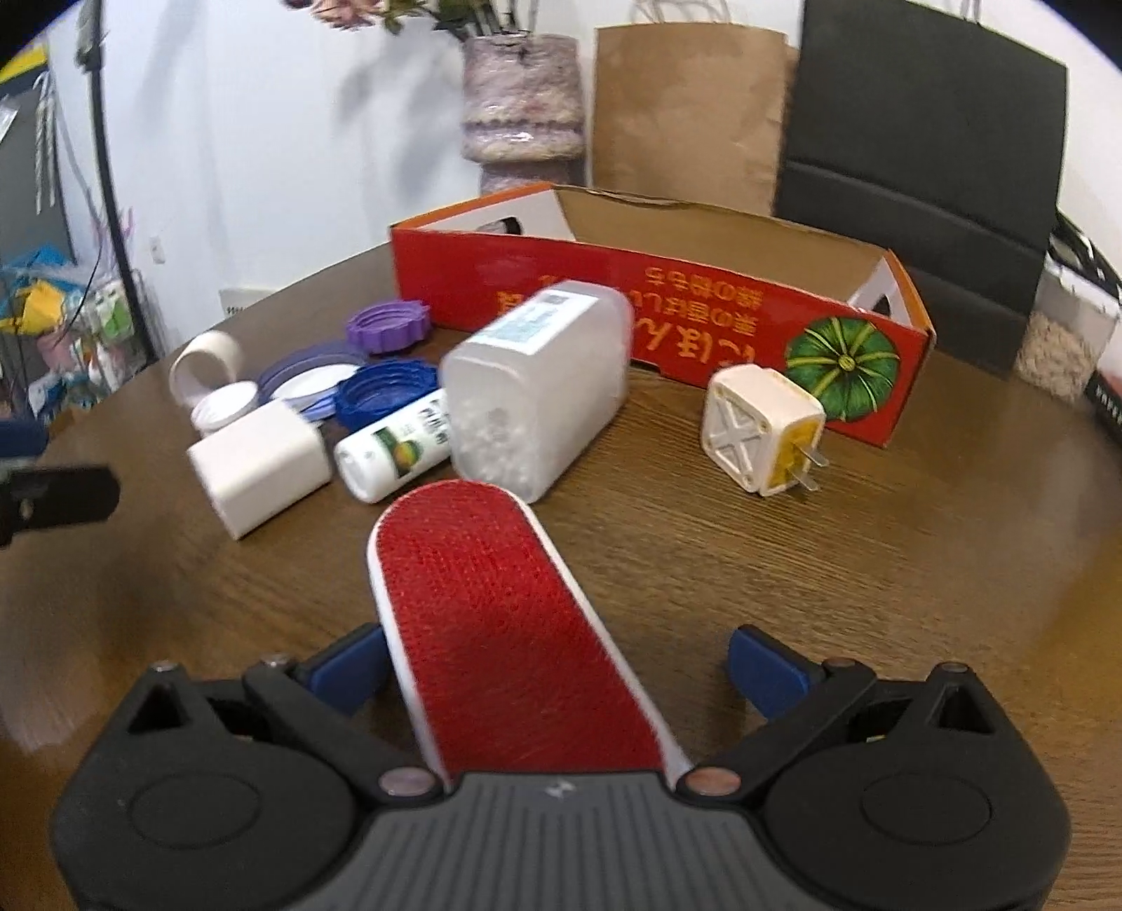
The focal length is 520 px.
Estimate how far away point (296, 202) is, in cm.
73.6
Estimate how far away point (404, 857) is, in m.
0.042
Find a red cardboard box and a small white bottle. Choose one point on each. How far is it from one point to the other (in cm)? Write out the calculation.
Red cardboard box: pixel (719, 286), depth ≈ 23.0 cm
Small white bottle: pixel (387, 453), depth ≈ 19.0 cm
Difference across the image ≈ 16.7 cm
Depth difference = 23.0 - 19.0 = 4.0 cm
Distance = √(difference across the image² + depth difference²) = √(16.7² + 4.0²) = 17.2 cm
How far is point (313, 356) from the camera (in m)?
0.286
